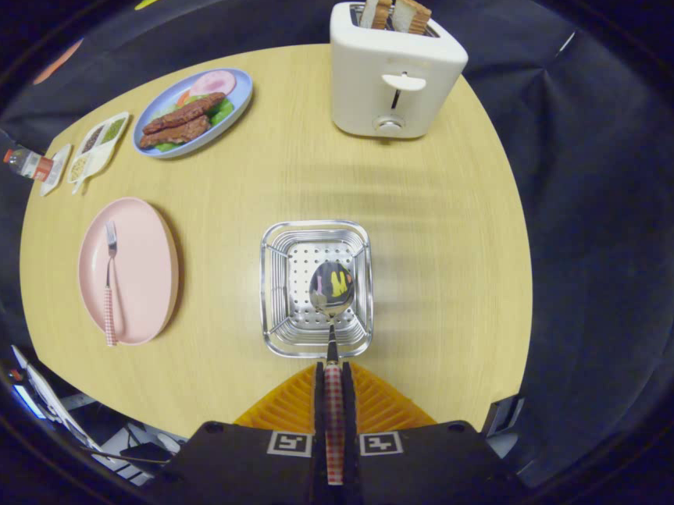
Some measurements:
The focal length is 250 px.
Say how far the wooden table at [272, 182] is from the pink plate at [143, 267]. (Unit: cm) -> 21.4 cm
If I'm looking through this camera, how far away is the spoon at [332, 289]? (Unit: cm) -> 18.4 cm
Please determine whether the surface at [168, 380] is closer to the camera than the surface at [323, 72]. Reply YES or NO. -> YES
